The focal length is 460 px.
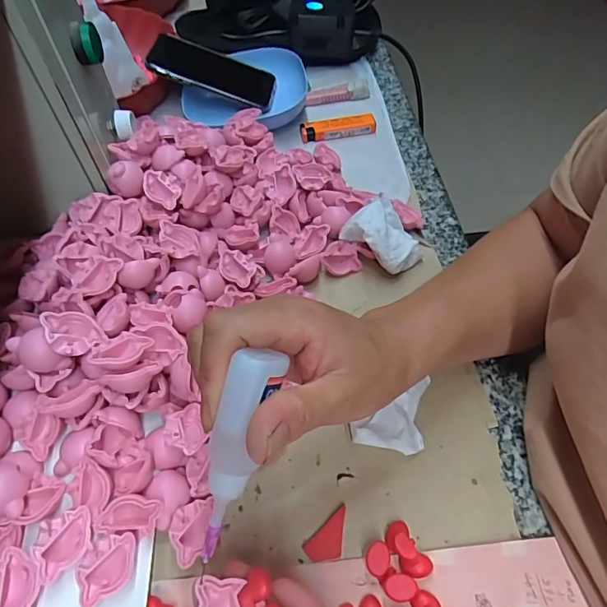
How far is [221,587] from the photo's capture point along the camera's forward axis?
20.5 cm

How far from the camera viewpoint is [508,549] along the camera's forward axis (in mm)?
270

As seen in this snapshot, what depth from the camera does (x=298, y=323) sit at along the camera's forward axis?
0.20 m

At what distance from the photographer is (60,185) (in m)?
0.38

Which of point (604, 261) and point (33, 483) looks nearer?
point (604, 261)

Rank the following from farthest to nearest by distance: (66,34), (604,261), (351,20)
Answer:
(351,20)
(66,34)
(604,261)

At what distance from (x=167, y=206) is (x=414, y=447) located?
26.4cm

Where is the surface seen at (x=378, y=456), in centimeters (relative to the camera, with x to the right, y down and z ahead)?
(5.0, 10.1, 30.7)

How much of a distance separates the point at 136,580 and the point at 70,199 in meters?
0.29

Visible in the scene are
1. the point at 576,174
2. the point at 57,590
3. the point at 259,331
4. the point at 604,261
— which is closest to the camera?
the point at 259,331

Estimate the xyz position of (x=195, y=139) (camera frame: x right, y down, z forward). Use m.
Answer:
(-0.097, -0.147, 0.414)

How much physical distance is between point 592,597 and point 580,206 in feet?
0.73

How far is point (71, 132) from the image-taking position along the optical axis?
0.34m

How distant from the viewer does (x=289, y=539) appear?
27.9 cm

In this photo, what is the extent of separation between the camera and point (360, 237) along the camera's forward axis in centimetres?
38.4

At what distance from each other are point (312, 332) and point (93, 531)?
0.585ft

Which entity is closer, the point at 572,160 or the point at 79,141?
the point at 572,160

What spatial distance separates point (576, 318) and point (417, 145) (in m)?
0.31

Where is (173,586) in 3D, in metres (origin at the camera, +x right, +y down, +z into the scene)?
(-0.075, 0.163, 0.267)

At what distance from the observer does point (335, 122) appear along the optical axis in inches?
19.69

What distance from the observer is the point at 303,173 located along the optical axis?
42.4 centimetres

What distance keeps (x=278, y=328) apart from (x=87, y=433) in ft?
0.57

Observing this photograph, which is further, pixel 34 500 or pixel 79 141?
pixel 79 141
